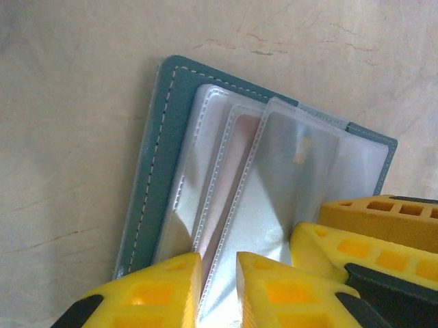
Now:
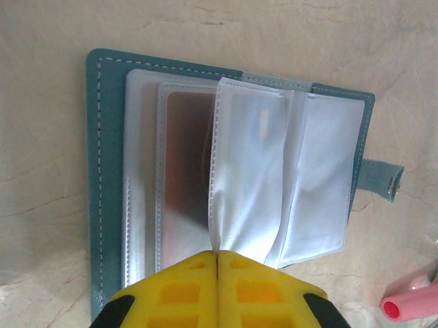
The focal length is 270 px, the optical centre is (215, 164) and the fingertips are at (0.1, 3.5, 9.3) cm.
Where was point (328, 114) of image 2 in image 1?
[357, 154]
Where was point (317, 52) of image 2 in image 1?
[350, 92]
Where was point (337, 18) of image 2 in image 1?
[372, 61]
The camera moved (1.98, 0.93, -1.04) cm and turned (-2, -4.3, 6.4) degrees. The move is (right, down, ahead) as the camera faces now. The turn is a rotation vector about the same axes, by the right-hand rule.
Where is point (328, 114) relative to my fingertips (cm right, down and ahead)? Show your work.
In image 1: (357, 154)
Lens distortion: small
With the camera's turn undone = (357, 154) rotated by (2, 4.3, -6.4) degrees = (382, 126)
Shift in x = 382 - 328 = 54 px
Pixels from centre = 382 - 215 = 167 px
Depth = (focal length * move right - pixels from centre * move ahead) / shift = (270 * 1.98 - 167 * (-1.04)) / 54 = (534.6 - (-173.68)) / 54 = 708.28 / 54 = 13.1 cm
Right of the camera = (x - centre x) * depth / focal length = (328 - 215) * 13.1 / 270 = 5.5 cm
Down from the camera = (y - centre y) * depth / focal length = (114 - 164) * 13.1 / 270 = -2.4 cm
From the fingertips = (right, down, depth) - fingertips = (5.5, -2.4, 13.1) - (0.1, 3.5, 9.3) = (5.4, -5.9, 3.8) cm
If I closed now, would that point be between the fingertips? no
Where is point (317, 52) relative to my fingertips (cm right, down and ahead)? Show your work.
In image 1: (350, 92)
Lens distortion: small
With the camera's turn undone = (350, 92) rotated by (2, 4.3, -6.4) degrees = (368, 62)
Shift in x = 368 - 317 = 51 px
Pixels from centre = 368 - 215 = 153 px
Depth = (focal length * move right - pixels from centre * move ahead) / shift = (270 * 1.98 - 153 * (-1.04)) / 51 = (534.6 - (-159.12)) / 51 = 693.72 / 51 = 13.6 cm
Right of the camera = (x - centre x) * depth / focal length = (317 - 215) * 13.6 / 270 = 5.1 cm
Down from the camera = (y - centre y) * depth / focal length = (52 - 164) * 13.6 / 270 = -5.6 cm
From the fingertips = (right, down, depth) - fingertips = (5.1, -5.6, 13.6) - (0.1, 3.5, 9.3) = (5.0, -9.1, 4.3) cm
If I closed now, would that point be between the fingertips? no
